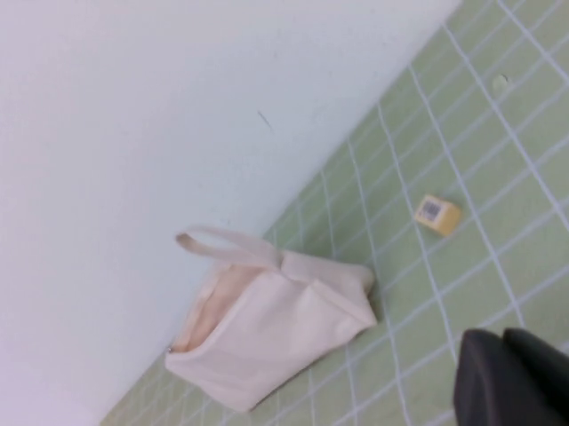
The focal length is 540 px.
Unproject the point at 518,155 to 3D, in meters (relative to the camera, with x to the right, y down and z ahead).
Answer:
(0.166, -0.049, 0.383)

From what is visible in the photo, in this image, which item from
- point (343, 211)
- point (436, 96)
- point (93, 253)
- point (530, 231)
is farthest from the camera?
point (93, 253)

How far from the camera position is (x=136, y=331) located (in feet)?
2.613

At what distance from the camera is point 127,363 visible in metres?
0.839

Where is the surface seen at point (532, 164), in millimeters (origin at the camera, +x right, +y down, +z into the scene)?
(169, -41, 368)

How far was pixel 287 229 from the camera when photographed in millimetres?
640

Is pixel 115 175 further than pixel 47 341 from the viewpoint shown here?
No

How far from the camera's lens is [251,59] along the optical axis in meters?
0.555

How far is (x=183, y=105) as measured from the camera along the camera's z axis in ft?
1.899

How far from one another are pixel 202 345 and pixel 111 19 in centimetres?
32.1

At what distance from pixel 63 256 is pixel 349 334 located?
1.421 ft

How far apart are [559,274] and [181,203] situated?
1.476ft

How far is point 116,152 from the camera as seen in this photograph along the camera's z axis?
608 mm

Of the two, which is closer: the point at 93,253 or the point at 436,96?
the point at 436,96

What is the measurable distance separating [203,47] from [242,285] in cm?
24.2

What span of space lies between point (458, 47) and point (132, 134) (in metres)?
0.346

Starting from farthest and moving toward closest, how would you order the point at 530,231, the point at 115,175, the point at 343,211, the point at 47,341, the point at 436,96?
the point at 47,341 → the point at 115,175 → the point at 343,211 → the point at 436,96 → the point at 530,231

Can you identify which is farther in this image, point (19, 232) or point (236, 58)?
point (19, 232)

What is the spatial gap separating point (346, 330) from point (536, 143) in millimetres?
192

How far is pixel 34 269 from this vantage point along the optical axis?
707mm

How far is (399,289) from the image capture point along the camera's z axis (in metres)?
0.426

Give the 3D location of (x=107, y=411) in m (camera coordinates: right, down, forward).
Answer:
(-0.292, 0.311, 0.905)

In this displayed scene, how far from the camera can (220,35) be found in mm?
536
